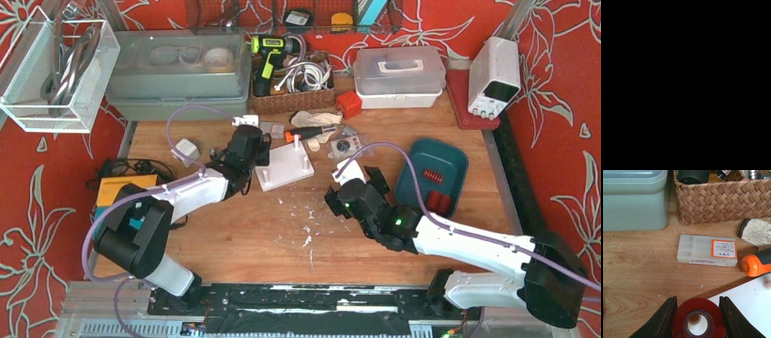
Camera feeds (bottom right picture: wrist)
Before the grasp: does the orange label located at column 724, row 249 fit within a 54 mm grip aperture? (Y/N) Y
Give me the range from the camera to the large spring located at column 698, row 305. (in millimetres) 86 mm
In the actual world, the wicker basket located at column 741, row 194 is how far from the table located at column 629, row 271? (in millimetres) 221 mm
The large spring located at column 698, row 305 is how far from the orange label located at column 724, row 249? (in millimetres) 153 mm
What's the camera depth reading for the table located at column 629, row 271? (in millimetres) 218 mm
